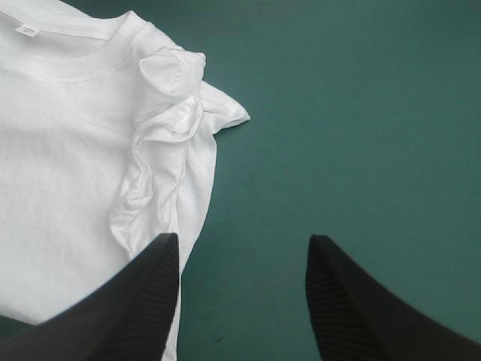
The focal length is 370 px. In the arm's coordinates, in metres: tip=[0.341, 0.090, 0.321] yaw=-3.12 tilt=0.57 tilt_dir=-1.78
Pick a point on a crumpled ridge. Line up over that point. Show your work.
Crumpled ridge: at (160, 140)
Where the gripper would land: (202, 243)
Error right in the image ≈ -0.042 m
Error up in the image ≈ 0.088 m
Image right, in the arm's axes = (cos(yaw), sin(yaw)) = (cos(-3.12), sin(-3.12)) = (-1.000, -0.022)
Image up, in the arm's axes = (-sin(yaw), cos(yaw)) = (0.022, -1.000)
Move = error right * image right + error up * image up = -0.042 * (-1.000, -0.022) + 0.088 * (0.022, -1.000) = (0.044, -0.087) m
Target = tip + move = (0.341, 0.090) + (0.044, -0.087) = (0.385, 0.003) m
Distance to move = sqrt(0.044^2 + (-0.087)^2) = 0.097 m
Lined up already (within 0.02 m)? 0.097 >= 0.02, so no
